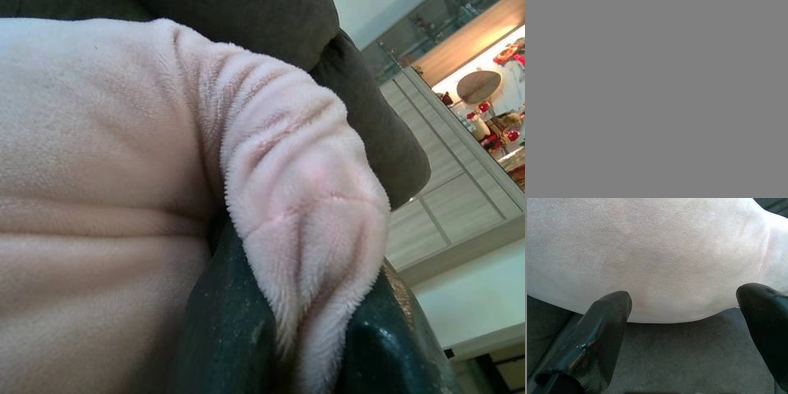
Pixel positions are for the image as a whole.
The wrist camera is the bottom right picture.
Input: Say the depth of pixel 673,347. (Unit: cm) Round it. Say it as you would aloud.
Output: thirty-five centimetres
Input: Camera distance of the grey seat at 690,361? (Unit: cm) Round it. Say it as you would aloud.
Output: thirty-three centimetres
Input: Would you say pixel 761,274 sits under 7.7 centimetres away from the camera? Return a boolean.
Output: false
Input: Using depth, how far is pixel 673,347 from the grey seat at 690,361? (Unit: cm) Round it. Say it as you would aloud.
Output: four centimetres
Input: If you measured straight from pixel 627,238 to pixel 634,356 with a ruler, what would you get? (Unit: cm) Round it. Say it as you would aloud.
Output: twenty-seven centimetres
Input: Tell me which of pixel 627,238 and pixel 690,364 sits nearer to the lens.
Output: pixel 627,238
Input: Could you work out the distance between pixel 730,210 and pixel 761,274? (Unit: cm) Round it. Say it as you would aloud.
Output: eight centimetres
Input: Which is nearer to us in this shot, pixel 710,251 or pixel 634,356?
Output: pixel 710,251
